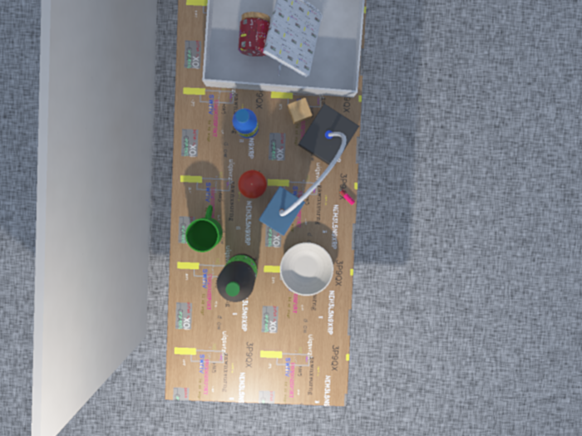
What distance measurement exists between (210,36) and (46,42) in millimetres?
442

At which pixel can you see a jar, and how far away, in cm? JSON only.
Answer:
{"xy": [253, 33], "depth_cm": 138.8}

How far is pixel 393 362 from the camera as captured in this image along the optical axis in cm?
221.8

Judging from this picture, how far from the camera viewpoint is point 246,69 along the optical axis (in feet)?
4.831

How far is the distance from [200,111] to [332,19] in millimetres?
435

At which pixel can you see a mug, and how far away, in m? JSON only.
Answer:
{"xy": [204, 232], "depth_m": 1.490}

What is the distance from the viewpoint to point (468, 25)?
216.1cm

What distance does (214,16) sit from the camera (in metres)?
1.464

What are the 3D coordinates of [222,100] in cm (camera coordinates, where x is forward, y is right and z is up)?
(147.8, -18.6, 31.8)

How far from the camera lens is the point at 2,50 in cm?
212.0

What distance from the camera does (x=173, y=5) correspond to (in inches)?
83.79

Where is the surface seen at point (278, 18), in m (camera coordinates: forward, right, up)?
(1.373, -0.033, 0.502)

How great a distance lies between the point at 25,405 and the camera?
86.17 inches

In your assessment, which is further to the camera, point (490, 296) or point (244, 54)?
point (490, 296)

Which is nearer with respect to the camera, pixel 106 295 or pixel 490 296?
pixel 106 295

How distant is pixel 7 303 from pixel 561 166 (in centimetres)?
227.9

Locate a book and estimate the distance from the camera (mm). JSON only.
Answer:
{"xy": [293, 33], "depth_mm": 1390}

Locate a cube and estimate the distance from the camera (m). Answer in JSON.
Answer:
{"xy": [299, 110], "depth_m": 1.436}

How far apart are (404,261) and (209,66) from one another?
115.3 cm

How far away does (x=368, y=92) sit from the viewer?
216.4 cm
